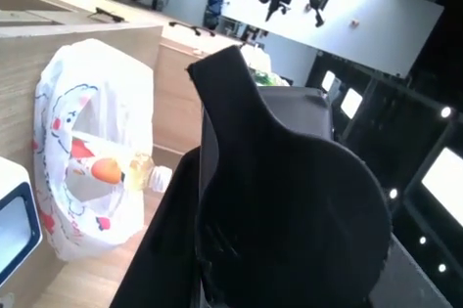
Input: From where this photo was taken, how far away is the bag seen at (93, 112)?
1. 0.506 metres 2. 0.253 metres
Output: 1
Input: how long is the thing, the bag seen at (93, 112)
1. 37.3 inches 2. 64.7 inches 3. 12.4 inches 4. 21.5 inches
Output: 3
